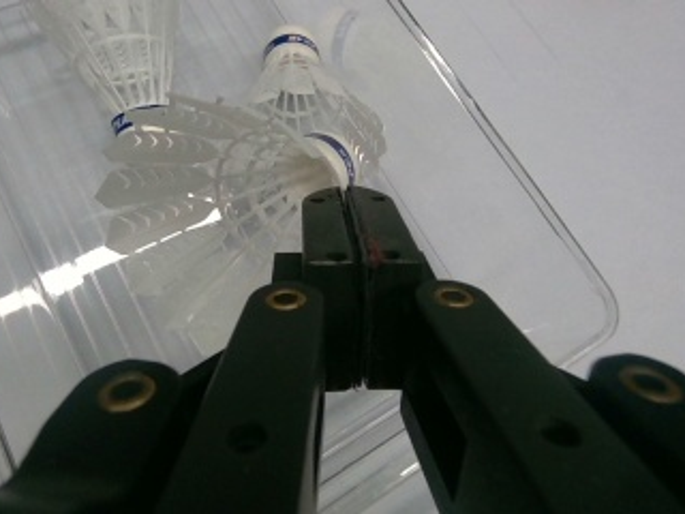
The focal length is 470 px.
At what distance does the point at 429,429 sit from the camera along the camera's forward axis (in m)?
0.081

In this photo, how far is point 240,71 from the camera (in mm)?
317

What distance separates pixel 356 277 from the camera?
0.298 feet

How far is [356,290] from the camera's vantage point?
9.1cm

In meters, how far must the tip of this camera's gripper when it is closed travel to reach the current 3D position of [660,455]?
0.070

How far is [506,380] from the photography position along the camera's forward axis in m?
0.063

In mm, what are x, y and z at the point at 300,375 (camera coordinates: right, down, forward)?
(-6, 16, 63)

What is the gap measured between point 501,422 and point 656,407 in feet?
0.072

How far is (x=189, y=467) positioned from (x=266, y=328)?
27mm

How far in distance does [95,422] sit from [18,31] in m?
0.326

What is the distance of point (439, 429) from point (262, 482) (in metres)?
0.040

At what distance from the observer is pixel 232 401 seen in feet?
0.191

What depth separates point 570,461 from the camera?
0.051m

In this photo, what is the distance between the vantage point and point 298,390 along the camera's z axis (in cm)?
6.1

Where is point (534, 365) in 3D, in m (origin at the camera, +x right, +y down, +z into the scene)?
(0.027, 0.015, 0.067)

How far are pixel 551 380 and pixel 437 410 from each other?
2.2 centimetres

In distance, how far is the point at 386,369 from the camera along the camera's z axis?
93 mm

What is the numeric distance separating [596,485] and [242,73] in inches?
12.65

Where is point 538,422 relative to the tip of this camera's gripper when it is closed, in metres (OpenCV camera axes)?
(0.024, 0.024, -0.051)

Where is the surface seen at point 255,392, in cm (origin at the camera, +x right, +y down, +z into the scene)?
(-1.1, 1.8, 6.0)
